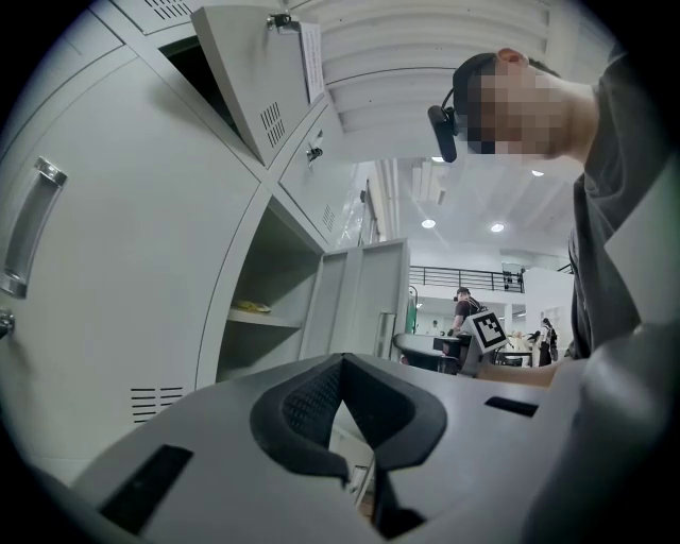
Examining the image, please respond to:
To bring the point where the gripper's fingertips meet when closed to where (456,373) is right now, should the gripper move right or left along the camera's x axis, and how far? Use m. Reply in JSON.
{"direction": "right", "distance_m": 0.180}

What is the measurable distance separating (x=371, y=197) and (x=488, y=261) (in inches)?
202.48

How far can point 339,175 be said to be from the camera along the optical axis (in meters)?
0.53

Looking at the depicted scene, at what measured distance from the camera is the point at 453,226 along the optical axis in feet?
15.88

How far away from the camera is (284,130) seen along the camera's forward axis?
9.87 inches

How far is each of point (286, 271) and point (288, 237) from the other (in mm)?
170

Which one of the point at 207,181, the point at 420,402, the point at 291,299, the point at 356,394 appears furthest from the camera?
the point at 291,299

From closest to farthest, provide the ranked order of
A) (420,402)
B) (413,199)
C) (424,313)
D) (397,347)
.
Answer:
(420,402) < (397,347) < (413,199) < (424,313)

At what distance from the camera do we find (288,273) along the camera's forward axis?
548 millimetres

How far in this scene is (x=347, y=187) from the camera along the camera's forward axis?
2.015 feet

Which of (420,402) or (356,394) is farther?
(356,394)

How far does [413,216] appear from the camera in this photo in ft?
16.87

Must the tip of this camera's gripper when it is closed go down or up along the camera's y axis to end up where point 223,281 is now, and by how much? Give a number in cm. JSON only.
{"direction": "up", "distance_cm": 4.1}

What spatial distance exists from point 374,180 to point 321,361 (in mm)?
4640

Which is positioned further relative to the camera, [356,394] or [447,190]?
[447,190]

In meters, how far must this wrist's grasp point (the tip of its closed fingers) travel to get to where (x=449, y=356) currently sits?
0.20

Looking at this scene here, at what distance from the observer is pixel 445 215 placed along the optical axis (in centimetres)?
458.8

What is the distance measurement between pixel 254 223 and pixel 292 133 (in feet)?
0.78

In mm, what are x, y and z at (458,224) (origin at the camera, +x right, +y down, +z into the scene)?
(4150, -1633, 4672)

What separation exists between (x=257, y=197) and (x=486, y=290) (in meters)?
7.43

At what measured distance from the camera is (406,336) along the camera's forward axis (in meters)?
0.24

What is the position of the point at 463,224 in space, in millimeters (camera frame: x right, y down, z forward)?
(4315, -1626, 4582)

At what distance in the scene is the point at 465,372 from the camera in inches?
6.96

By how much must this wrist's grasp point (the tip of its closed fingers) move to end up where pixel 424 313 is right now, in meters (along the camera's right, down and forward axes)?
(3.121, 1.469, 5.207)

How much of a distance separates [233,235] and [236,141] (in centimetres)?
14.5

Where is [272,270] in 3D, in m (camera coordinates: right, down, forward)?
(-0.246, -0.006, 0.580)

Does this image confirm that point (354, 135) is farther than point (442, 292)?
No
